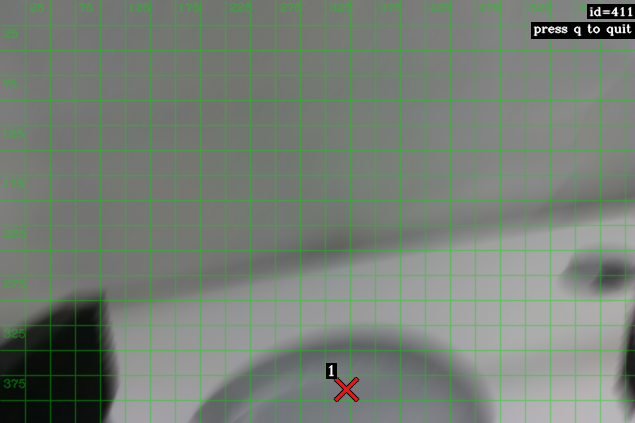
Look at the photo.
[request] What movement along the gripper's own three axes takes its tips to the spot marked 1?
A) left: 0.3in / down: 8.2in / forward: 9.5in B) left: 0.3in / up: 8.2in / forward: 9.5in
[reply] A
